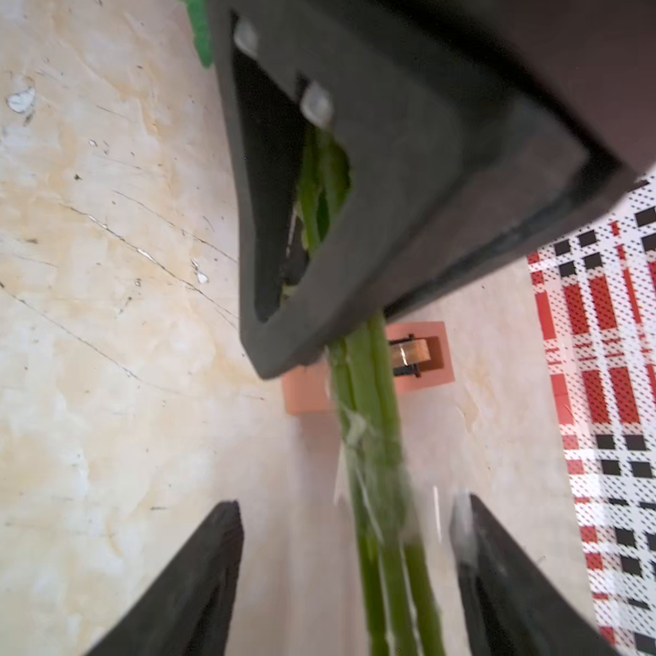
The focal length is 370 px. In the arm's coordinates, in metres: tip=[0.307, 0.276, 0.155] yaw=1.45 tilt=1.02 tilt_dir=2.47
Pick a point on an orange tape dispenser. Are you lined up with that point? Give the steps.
Orange tape dispenser: pixel (442, 362)
Where the gripper would land if lowered vertically: (345, 531)
Gap right in the image ~ 0.161 m
Gap up in the image ~ 0.082 m
Image right, in the arm's axes = (cos(yaw), sin(yaw)) = (cos(1.45), sin(1.45)) = (0.121, 0.993)
Image up, in the arm's axes = (-sin(yaw), cos(yaw)) = (-0.993, 0.121)
Move = gap right * image right + gap up * image up = 0.161 * (0.121, 0.993) + 0.082 * (-0.993, 0.121) = (-0.062, 0.170) m
New position = tip + move = (0.307, 0.276) + (-0.062, 0.170) = (0.245, 0.446) m
Distance to move = sqrt((-0.062)**2 + 0.170**2) = 0.181 m
Lined up (within 0.02 m)? 0.181 >= 0.02, so no
